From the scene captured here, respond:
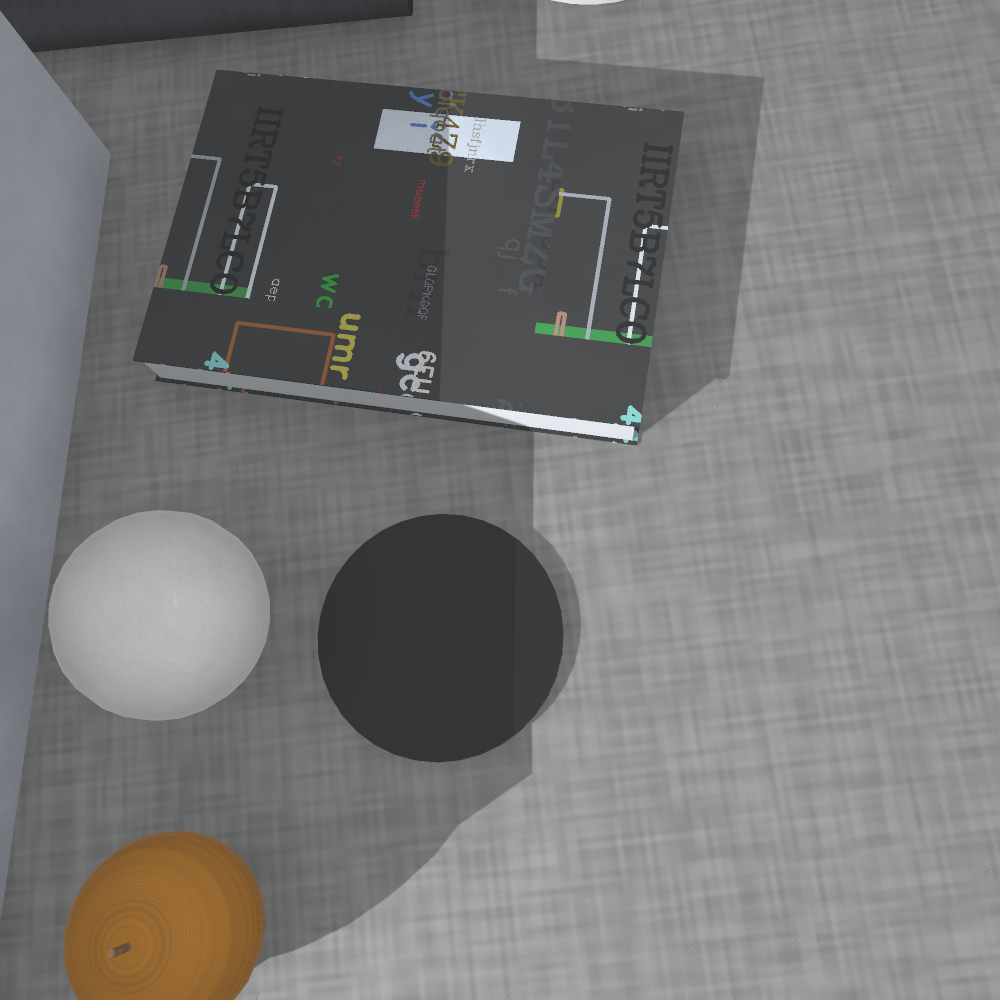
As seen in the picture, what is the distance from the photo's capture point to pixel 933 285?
0.381 meters

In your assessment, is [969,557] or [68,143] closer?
[969,557]

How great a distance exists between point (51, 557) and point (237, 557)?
0.349 ft

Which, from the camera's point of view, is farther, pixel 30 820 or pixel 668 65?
pixel 668 65

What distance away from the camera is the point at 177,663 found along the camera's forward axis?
0.992ft

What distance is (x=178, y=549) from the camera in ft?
1.014

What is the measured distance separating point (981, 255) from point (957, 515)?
110 mm

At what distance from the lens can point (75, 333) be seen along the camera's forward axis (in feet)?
1.310

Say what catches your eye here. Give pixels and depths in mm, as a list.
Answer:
- coaster (440, 638): 355 mm
- book (419, 253): 379 mm

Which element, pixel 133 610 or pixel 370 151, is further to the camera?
pixel 370 151

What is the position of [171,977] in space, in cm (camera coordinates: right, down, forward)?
(-9.8, 14.3, 28.4)

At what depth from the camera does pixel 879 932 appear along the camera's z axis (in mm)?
321

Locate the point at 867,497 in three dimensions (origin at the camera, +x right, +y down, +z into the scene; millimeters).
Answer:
(139, -1, 360)

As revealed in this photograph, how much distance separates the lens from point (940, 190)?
1.285 ft

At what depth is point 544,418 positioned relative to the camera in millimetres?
366

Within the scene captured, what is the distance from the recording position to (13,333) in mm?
355

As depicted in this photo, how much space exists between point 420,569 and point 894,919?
0.204 meters

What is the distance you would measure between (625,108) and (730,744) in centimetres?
25.5
